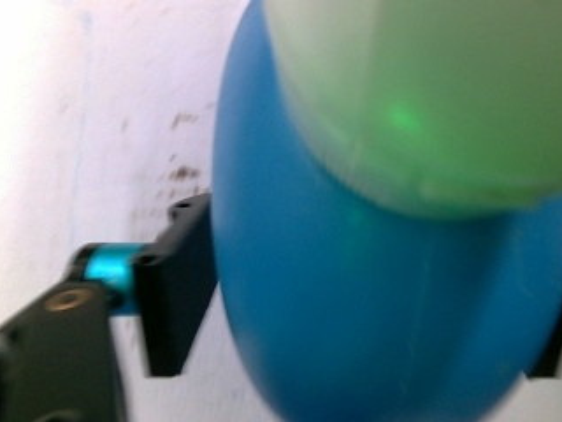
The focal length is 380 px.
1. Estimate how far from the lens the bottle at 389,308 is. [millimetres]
68
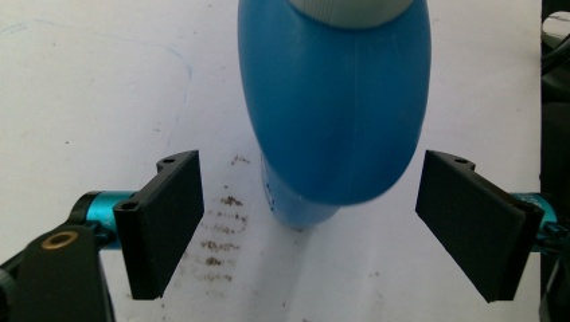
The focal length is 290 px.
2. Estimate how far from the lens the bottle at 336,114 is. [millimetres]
69
